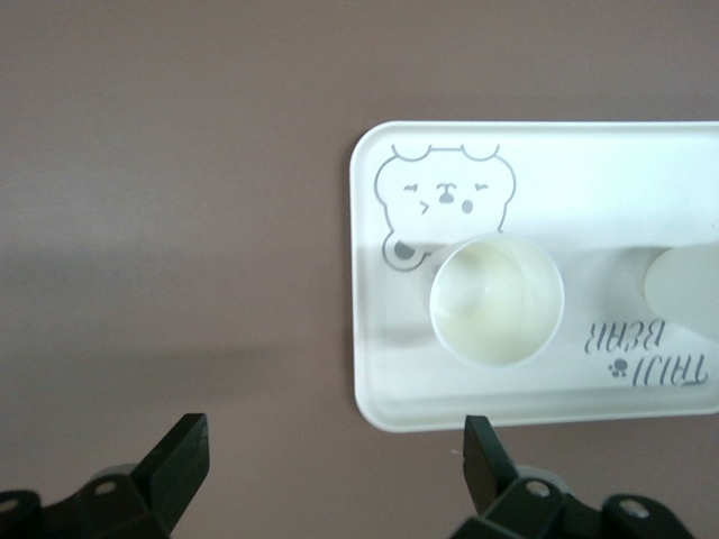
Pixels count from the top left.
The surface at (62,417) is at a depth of 31.0 cm.
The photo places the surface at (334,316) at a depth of 31.7 cm.
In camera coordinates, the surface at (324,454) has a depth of 32.8 cm.
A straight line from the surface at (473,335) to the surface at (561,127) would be 16.0 cm long.
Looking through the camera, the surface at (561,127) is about 30.6 cm away.
